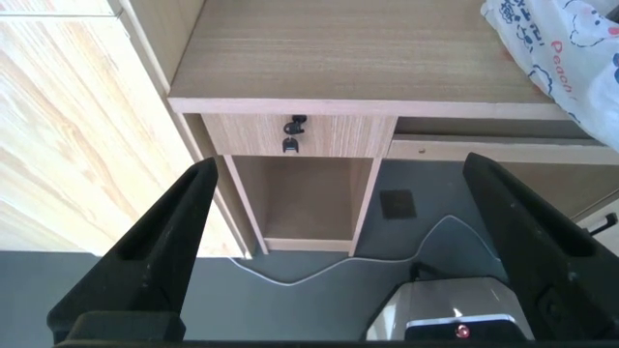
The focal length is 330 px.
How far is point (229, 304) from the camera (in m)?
1.015
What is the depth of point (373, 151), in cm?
56.9
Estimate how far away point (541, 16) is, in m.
0.409
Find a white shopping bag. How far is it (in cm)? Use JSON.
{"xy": [559, 38], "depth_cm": 38.3}
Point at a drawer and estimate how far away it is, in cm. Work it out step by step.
Location: (246, 134)
Edges: (210, 134), (391, 136)
Size in pixels = √((391 - 210)² + (136 - 134)²) = 181 px
Physical size ≈ 29.7 cm
Distance from the camera = focal length · physical size / size in pixels = 330 · 29.7 / 181 = 54.1 cm
